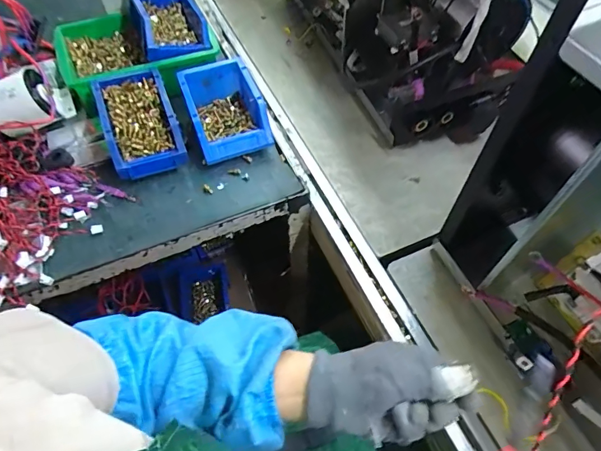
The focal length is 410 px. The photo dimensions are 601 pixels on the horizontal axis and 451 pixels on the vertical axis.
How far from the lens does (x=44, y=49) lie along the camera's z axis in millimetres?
716

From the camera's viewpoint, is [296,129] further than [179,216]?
Yes

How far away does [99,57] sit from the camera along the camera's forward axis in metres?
0.724

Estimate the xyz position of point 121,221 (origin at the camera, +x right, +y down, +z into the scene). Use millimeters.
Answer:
(-252, -6, 574)

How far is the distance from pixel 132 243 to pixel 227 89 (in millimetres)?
300

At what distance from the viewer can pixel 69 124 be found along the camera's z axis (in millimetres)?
655

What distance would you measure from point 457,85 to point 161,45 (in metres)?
0.469

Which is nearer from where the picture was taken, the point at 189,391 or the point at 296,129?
the point at 189,391

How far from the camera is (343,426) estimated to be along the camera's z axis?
1.106 feet

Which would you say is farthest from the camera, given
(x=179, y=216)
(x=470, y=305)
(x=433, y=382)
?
(x=179, y=216)

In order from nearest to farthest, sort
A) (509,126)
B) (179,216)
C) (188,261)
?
1. (509,126)
2. (179,216)
3. (188,261)

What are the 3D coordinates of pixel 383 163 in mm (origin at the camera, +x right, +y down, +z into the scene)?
(132, -98, 660)

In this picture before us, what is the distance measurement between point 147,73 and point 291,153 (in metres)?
0.257

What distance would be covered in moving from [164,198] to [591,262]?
513mm

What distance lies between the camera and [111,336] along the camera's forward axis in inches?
13.41

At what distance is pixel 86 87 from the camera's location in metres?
0.609

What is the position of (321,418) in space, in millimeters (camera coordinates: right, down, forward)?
(17, 157, 335)

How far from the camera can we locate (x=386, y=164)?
659 mm

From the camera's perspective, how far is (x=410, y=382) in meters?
0.323

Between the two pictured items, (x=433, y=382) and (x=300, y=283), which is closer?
(x=433, y=382)

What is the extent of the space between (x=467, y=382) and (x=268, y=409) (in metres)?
0.161

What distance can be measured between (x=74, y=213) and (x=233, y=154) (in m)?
0.239

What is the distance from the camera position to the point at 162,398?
338mm
